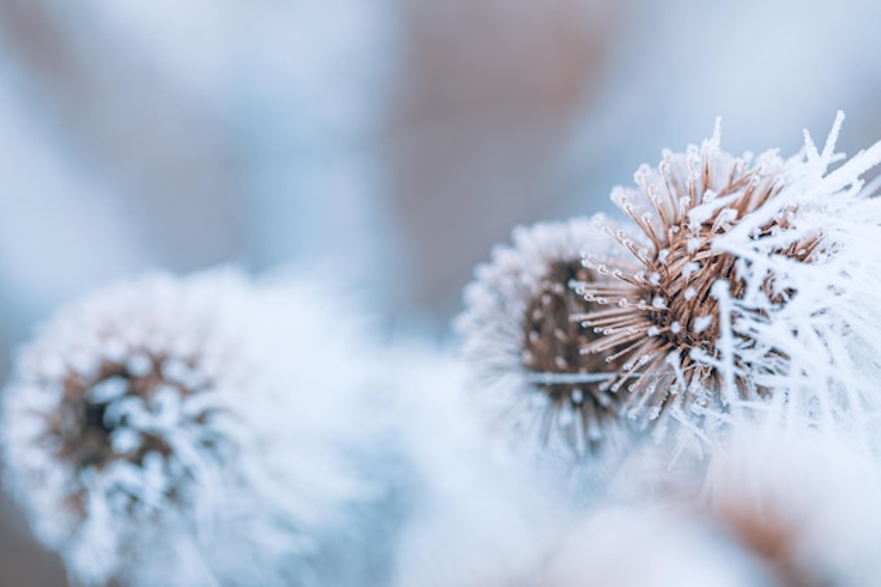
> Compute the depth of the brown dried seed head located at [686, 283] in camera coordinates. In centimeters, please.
The camera is 12.1 cm from the brown dried seed head located at [686, 283].
